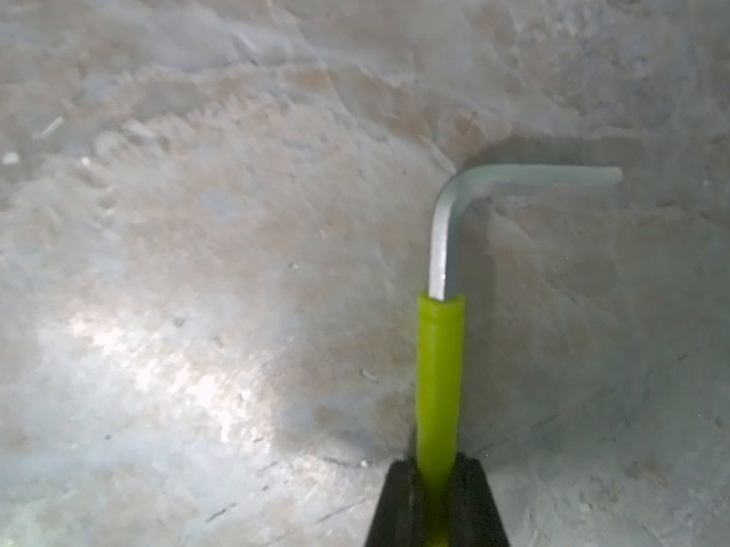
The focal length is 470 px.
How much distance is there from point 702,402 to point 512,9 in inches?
3.31

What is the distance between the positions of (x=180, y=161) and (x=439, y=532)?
81 millimetres

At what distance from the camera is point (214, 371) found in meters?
0.095

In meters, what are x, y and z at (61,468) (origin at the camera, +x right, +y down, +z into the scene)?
(-0.056, 0.033, 0.102)

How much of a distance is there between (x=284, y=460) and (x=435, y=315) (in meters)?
0.042

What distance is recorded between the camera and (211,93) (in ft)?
0.252

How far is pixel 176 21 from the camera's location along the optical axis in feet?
0.240

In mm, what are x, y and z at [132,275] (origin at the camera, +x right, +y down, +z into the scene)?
(-39, 0, 88)

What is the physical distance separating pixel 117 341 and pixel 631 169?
0.096m

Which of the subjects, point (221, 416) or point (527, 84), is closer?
point (527, 84)

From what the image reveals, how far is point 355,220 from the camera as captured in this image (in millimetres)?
84

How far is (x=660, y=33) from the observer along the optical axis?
0.071 meters

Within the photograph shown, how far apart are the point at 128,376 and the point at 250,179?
0.137 ft

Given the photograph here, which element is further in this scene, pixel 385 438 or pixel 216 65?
pixel 385 438

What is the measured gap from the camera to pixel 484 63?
7.4 centimetres

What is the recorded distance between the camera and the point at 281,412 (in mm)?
97

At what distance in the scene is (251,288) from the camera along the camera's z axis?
0.291ft

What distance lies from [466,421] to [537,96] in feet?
0.198

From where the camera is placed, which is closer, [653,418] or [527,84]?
[527,84]

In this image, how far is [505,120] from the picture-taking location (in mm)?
77

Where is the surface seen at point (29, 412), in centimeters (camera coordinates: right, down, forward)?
(-6.0, 2.3, 9.8)
